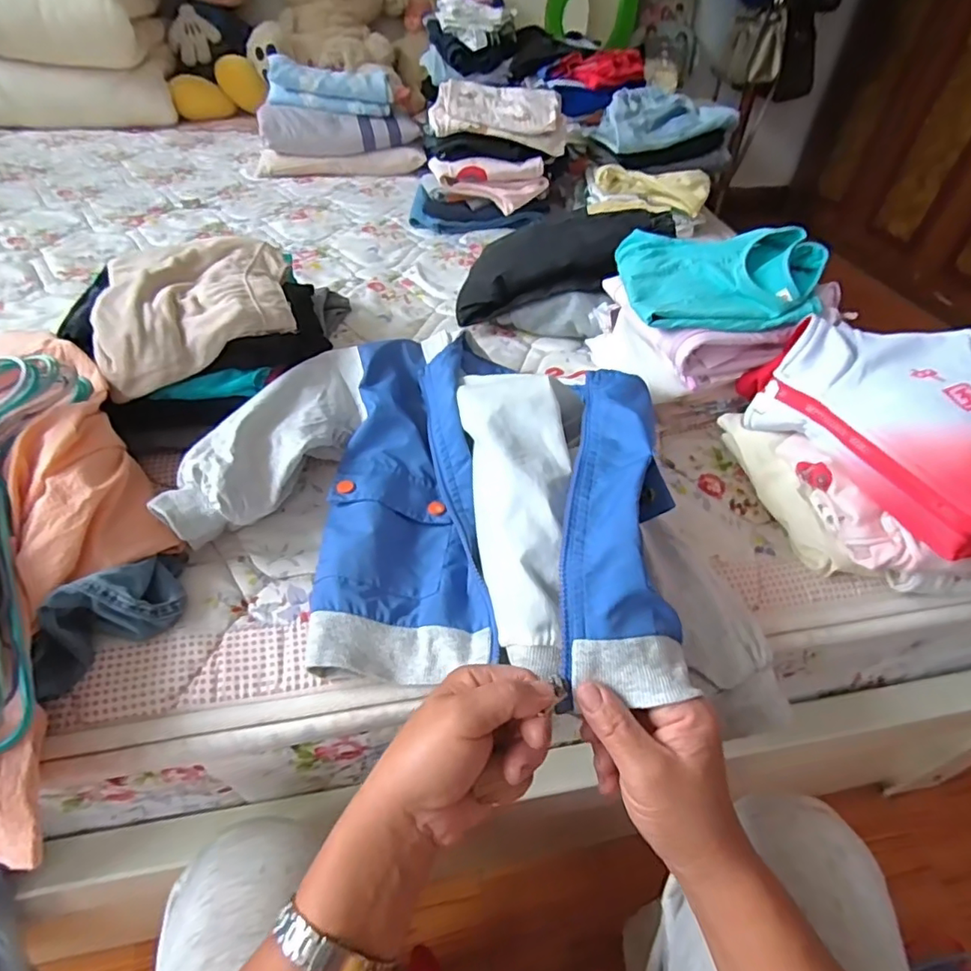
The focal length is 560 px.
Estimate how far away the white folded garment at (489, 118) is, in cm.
97.5
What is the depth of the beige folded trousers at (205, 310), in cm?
58.0
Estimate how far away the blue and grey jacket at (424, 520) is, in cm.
47.3
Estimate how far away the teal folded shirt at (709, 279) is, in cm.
60.3
